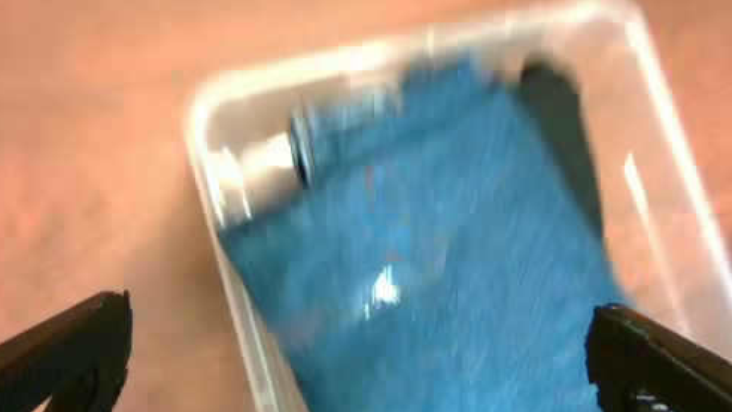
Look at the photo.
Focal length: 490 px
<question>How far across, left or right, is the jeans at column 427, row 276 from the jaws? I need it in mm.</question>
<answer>31 right</answer>
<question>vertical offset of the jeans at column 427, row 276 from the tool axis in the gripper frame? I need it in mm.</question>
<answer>86 down</answer>
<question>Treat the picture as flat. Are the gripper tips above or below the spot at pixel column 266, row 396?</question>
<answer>above</answer>
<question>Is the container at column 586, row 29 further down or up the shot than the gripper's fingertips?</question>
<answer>up</answer>
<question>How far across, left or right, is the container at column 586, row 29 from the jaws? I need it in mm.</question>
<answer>149 right</answer>
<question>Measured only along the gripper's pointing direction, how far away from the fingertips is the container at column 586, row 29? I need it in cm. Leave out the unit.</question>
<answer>25.4</answer>
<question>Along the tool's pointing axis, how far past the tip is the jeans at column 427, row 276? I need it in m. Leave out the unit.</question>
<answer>0.113</answer>
